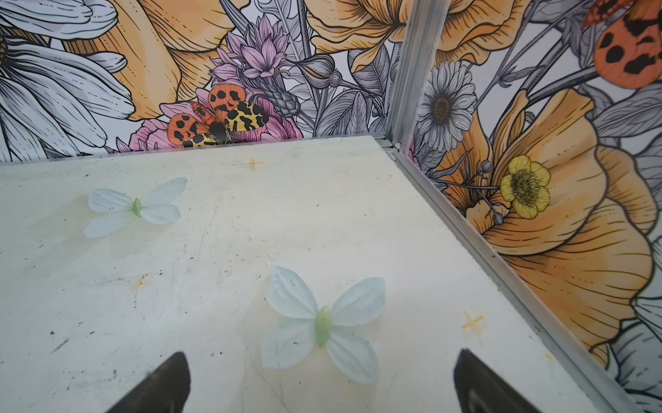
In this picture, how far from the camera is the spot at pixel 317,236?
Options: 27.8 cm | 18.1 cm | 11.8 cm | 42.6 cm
27.8 cm
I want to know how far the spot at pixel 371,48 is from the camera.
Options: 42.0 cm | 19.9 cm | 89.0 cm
42.0 cm
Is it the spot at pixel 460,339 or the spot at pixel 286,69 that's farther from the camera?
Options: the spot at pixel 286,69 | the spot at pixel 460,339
the spot at pixel 286,69
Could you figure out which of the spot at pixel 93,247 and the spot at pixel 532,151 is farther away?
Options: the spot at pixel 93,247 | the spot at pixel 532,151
the spot at pixel 532,151
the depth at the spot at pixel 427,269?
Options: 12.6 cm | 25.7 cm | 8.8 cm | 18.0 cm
25.7 cm
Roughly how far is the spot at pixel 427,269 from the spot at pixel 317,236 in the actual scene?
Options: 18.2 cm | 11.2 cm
11.2 cm
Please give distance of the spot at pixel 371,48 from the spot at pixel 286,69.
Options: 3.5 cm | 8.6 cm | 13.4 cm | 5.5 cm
13.4 cm
